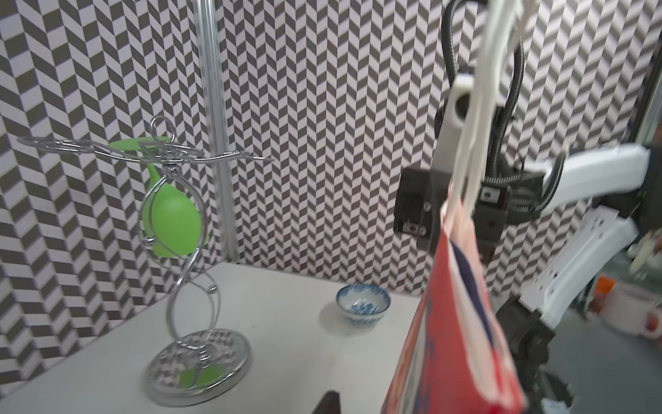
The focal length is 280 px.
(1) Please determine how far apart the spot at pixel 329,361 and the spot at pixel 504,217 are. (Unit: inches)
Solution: around 16.1 in
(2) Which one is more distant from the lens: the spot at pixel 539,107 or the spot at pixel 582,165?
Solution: the spot at pixel 539,107
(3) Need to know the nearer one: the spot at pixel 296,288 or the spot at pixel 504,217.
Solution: the spot at pixel 504,217
